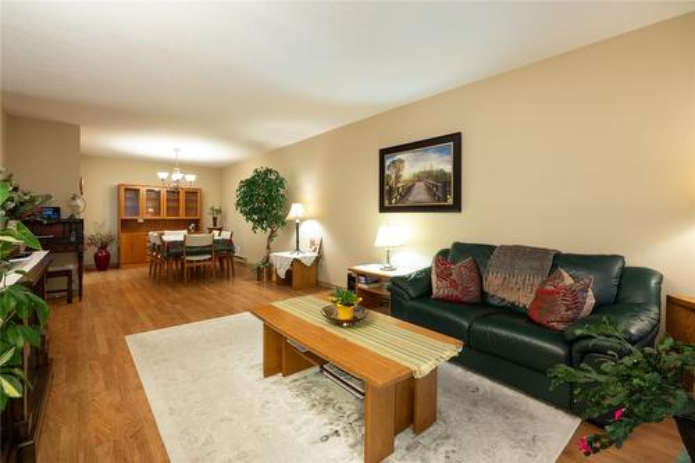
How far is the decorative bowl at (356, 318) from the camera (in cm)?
211.9
